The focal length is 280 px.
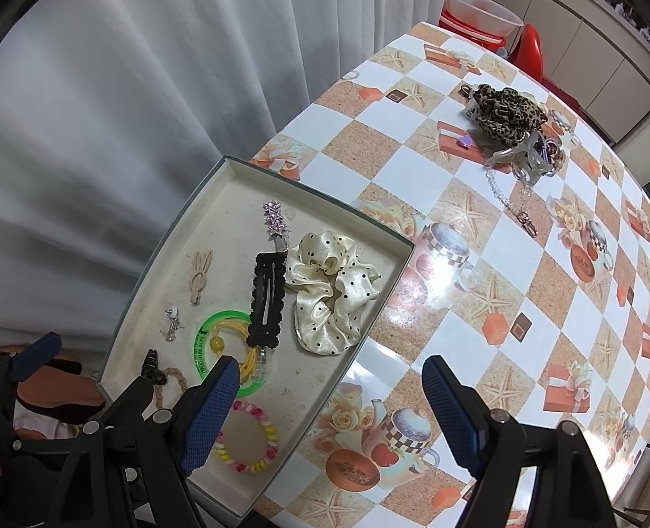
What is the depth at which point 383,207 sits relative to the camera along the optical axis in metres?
0.262

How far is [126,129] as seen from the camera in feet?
1.135

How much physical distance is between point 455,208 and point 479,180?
5.4 cm

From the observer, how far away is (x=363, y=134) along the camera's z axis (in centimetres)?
28.8

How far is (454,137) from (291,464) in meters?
0.392

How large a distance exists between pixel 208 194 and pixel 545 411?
0.429m

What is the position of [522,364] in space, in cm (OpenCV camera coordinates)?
(19.6, 9.5, 20.7)

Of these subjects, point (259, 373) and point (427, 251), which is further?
point (427, 251)

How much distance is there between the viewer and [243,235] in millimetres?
264

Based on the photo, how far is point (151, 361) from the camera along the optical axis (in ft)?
0.748

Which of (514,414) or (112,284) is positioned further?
(112,284)

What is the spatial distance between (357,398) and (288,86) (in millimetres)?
609

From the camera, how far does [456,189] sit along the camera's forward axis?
26.0 cm

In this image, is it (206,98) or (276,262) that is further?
(206,98)

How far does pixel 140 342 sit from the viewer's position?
0.244 m

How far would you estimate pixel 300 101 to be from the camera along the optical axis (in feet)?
1.914

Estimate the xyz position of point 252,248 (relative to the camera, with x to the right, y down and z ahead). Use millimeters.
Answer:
(-70, -16, 258)

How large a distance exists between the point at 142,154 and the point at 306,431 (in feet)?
1.767

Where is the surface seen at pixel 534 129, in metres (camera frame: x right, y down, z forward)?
(0.261, -0.179, 0.242)

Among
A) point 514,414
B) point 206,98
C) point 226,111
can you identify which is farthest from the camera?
point 226,111

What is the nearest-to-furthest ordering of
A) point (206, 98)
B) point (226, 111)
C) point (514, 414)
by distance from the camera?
point (514, 414) → point (206, 98) → point (226, 111)

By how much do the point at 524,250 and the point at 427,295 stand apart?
12.8cm

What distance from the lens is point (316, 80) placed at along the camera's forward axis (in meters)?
0.592
